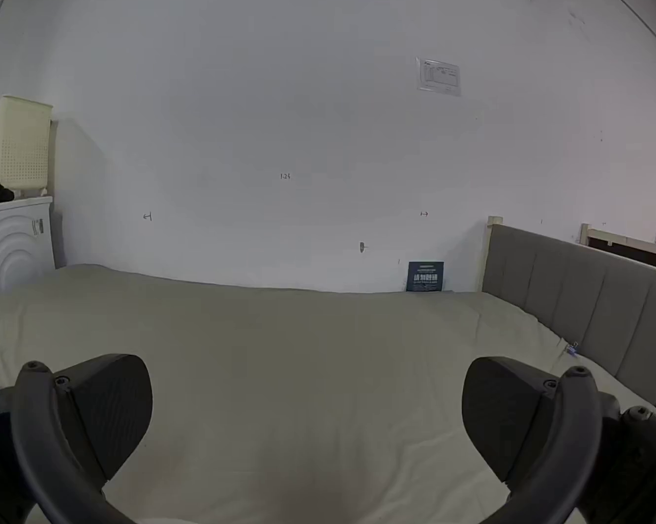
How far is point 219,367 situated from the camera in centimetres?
60.0

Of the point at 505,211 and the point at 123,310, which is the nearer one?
the point at 123,310

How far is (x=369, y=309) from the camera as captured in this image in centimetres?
100.8

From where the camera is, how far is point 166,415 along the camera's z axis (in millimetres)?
419

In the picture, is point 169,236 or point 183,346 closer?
point 183,346

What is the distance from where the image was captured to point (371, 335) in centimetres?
81.7

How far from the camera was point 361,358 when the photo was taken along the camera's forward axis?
0.692 m

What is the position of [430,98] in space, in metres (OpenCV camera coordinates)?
(0.466, -0.705, 1.040)

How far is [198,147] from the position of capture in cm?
103.8

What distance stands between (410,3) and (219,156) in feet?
3.859

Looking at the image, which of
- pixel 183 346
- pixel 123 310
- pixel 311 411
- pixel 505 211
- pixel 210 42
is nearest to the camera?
pixel 311 411

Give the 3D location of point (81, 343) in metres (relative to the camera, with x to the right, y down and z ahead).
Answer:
(-0.638, 0.245, 0.533)

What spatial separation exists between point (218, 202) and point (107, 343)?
72.9 centimetres

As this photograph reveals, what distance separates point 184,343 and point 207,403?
0.801 feet

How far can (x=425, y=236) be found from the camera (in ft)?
3.944

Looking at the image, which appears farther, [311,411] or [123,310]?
[123,310]

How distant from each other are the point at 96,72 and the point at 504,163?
84.79 inches

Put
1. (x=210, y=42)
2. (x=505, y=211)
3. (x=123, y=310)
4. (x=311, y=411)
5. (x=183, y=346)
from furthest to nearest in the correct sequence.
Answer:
(x=505, y=211) → (x=210, y=42) → (x=123, y=310) → (x=183, y=346) → (x=311, y=411)

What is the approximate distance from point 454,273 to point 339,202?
646mm

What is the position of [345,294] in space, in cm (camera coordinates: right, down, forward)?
(7.4, 13.6, 114.6)

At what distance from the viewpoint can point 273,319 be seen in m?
0.876

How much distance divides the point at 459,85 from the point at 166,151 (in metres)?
1.382

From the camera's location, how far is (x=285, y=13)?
0.889 m
